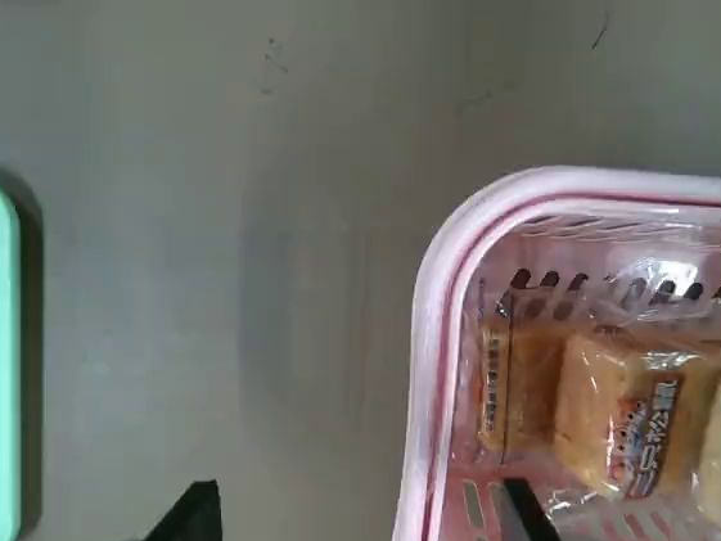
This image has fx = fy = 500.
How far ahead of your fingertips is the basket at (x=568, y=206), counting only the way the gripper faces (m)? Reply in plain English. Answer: In the pointing direction, the distance still to close between the jaws and the basket at (x=568, y=206) is 0.011 m.
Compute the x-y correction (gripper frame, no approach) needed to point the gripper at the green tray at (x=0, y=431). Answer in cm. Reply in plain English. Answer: In the gripper frame, pointing the fingers straight at the green tray at (x=0, y=431) calls for a shift of 25.5 cm to the left and 4.6 cm down.
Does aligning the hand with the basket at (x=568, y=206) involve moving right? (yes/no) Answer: yes
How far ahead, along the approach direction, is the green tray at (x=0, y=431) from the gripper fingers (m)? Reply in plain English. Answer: Ignoring sideways offset, the green tray at (x=0, y=431) is ahead of the fingertips along the gripper's axis by 0.171 m.
